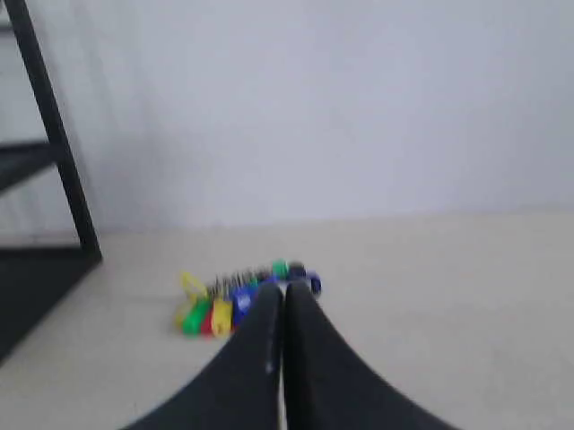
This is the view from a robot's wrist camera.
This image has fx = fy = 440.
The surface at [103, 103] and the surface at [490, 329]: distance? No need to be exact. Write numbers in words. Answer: sixty centimetres
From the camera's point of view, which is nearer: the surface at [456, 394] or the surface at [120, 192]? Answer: the surface at [456, 394]
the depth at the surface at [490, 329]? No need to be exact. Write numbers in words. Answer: forty-four centimetres
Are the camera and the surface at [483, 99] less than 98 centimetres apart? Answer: yes
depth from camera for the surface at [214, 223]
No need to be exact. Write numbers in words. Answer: seventy-four centimetres
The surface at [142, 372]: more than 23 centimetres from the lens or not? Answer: yes
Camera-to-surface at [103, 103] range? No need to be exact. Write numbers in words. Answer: sixty-seven centimetres
